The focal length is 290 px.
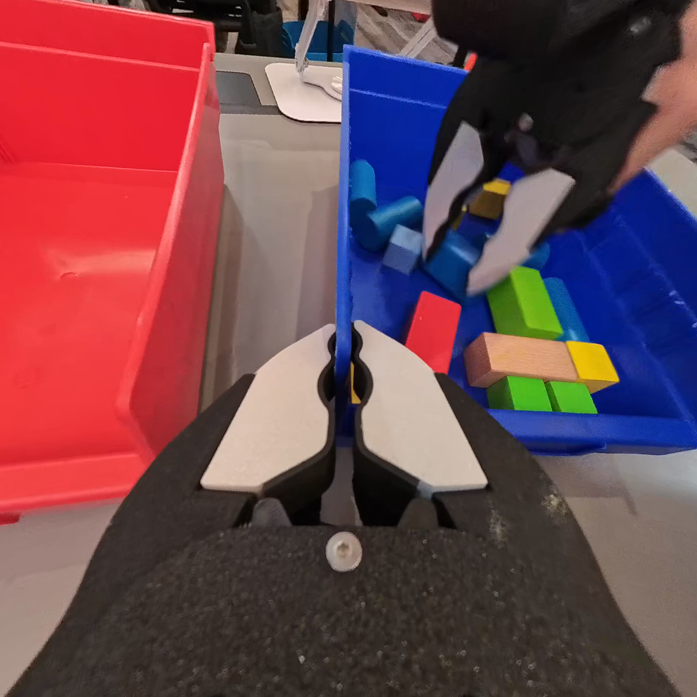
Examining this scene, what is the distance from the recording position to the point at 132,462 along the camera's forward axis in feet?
0.370

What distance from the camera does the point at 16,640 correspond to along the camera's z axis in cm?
11.9

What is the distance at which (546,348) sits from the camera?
0.644ft

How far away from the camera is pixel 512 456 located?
0.069 m

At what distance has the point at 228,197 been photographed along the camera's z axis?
27.5 cm

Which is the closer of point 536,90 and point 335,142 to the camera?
point 536,90

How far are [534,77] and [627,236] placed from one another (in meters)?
0.140

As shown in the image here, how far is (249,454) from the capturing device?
0.069 metres

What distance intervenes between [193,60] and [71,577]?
0.327 metres

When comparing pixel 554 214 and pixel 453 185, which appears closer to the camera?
pixel 554 214

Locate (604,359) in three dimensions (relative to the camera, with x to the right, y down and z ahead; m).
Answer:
(0.173, 0.008, 0.197)

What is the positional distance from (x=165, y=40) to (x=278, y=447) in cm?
29.6

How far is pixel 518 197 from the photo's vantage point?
0.171 metres

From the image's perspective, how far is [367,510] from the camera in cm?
16.0

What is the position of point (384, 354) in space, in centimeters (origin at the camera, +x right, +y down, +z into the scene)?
(1.3, 0.2, 10.5)

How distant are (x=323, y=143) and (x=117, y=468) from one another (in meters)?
0.378

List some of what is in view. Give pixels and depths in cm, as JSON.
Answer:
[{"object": "red bin", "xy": [94, 245], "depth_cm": 22.1}, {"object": "blue bin", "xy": [380, 124], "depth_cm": 27.2}]

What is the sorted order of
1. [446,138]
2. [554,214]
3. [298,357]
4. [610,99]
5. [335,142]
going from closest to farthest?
1. [298,357]
2. [610,99]
3. [554,214]
4. [446,138]
5. [335,142]
